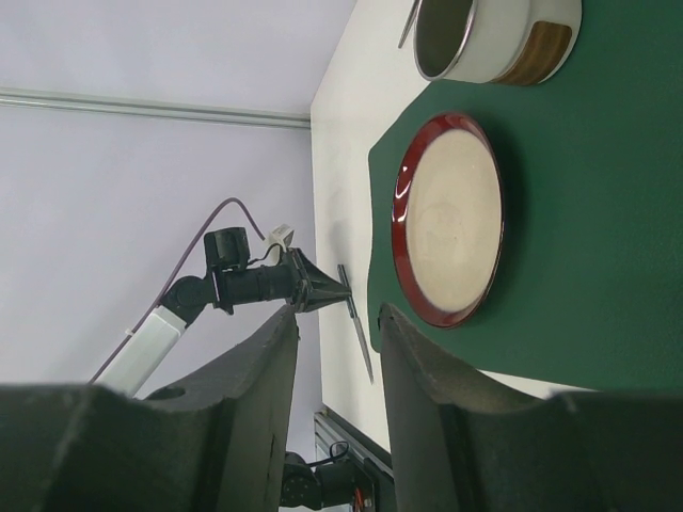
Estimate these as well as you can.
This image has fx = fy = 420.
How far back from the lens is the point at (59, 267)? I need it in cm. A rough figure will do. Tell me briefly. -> About 89 cm from the camera.
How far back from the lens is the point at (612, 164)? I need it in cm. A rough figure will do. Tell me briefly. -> About 24 cm from the camera.
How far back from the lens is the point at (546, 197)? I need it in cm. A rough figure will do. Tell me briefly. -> About 29 cm from the camera.
